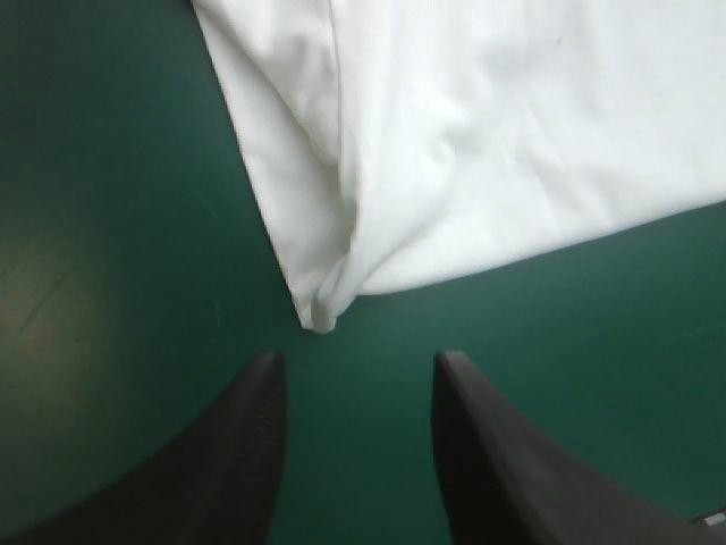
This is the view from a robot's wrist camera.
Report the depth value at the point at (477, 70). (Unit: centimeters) 23.1 cm
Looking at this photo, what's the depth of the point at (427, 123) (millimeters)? 226 mm
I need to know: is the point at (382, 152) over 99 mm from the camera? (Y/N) Y
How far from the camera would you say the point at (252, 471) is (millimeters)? 88 mm
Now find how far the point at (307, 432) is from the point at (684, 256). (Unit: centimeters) 19.2 cm
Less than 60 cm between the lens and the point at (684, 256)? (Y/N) Y
